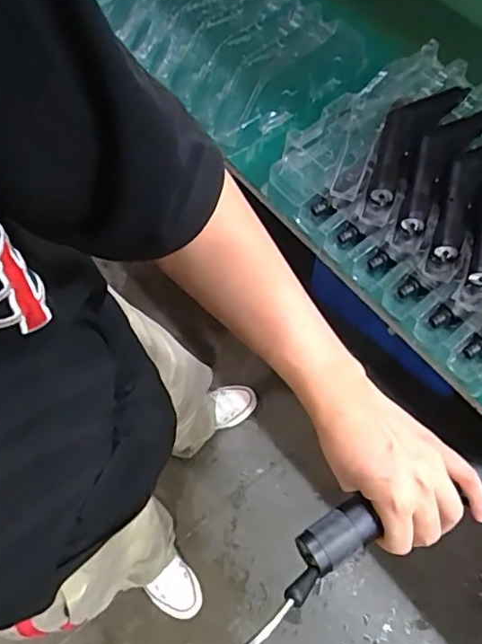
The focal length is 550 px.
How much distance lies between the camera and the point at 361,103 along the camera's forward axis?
0.738 meters

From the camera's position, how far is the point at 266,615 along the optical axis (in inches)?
44.02

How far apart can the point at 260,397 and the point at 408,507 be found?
3.133ft

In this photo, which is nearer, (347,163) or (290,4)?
(347,163)

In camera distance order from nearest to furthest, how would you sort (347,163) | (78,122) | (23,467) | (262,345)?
(78,122) < (23,467) < (262,345) < (347,163)

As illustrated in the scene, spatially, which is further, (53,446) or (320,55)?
(320,55)

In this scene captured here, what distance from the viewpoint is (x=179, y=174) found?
31.2 centimetres

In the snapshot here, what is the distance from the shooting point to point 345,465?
15.20 inches

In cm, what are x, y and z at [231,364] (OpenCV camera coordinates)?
(-2.3, 10.6, 134.2)

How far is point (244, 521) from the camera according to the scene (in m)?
1.224

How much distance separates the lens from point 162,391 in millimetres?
534

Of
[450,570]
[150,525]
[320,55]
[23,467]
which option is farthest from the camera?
[450,570]

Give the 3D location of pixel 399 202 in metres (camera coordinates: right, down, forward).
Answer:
(0.193, -0.144, 0.662)

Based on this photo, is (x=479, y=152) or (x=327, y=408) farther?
(x=479, y=152)

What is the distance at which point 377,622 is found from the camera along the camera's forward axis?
111.8cm

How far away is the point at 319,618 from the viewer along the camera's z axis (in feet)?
3.694

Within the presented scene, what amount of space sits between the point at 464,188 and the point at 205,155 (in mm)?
424

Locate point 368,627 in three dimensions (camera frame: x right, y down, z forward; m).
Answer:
(0.269, 0.643, 1.116)

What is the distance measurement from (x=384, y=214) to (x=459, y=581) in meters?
0.884

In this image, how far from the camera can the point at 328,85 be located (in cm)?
80.0

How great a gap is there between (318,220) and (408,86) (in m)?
0.248

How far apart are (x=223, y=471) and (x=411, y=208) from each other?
828mm

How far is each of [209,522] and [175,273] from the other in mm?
980
